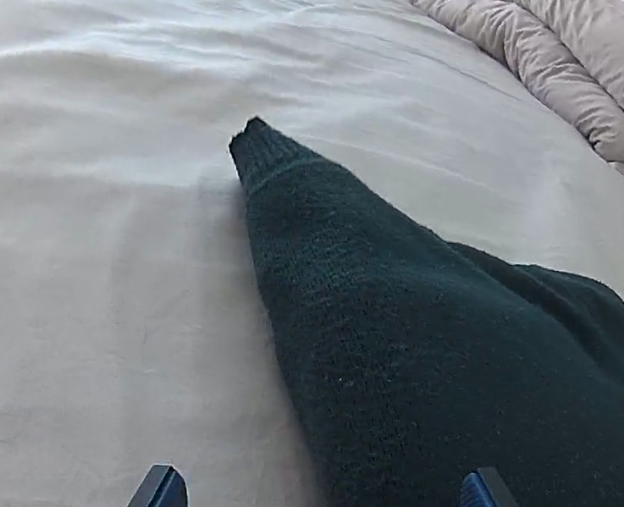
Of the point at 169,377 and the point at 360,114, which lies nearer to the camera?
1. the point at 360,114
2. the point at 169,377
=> 2. the point at 169,377
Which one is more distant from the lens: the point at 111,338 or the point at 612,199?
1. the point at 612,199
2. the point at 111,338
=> 1. the point at 612,199
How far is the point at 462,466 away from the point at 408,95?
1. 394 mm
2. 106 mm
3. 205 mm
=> 1. 394 mm
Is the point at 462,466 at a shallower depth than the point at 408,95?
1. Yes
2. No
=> 1. Yes
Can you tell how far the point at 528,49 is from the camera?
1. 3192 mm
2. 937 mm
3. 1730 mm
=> 2. 937 mm
